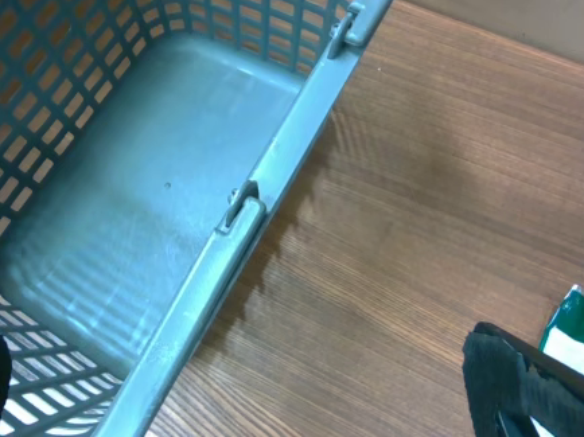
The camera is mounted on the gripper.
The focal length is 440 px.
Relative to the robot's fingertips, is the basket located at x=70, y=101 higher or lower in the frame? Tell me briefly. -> In the frame, the basket located at x=70, y=101 appears higher than the robot's fingertips.
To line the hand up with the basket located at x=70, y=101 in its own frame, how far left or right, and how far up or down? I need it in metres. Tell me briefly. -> Shift 0.174 m to the left and 0.038 m down.
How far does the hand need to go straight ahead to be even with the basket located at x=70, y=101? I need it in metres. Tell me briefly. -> Estimated 0.376 m.
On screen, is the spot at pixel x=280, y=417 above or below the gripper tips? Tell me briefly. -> In the picture, the spot at pixel x=280, y=417 is below the gripper tips.
